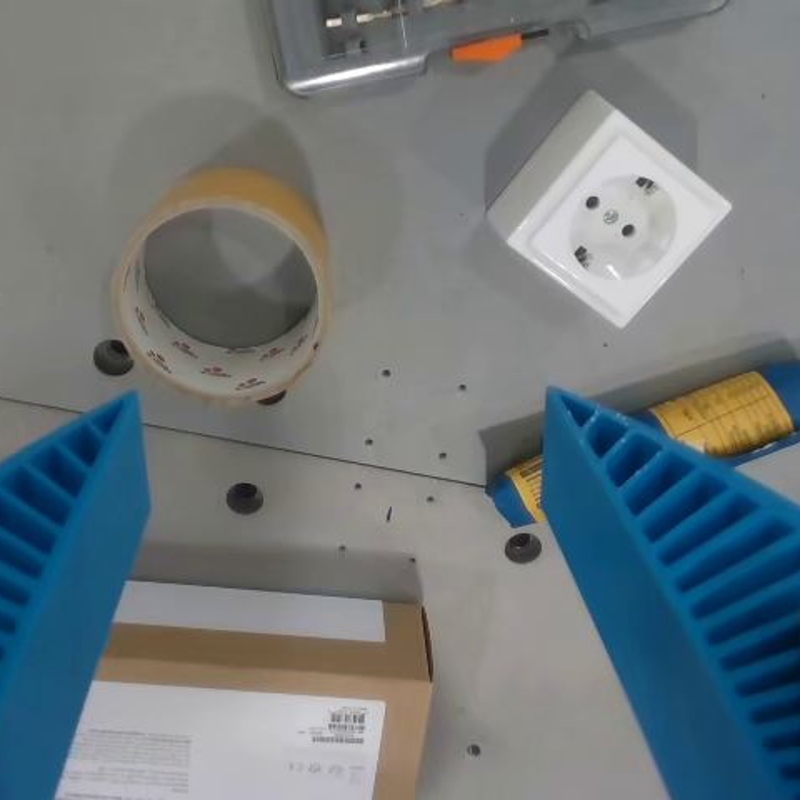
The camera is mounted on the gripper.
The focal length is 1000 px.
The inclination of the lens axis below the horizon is 64 degrees.
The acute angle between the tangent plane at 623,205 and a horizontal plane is 13 degrees.
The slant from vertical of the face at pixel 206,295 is 90 degrees.
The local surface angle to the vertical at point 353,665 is 1 degree.
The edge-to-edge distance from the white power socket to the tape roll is 66 mm.
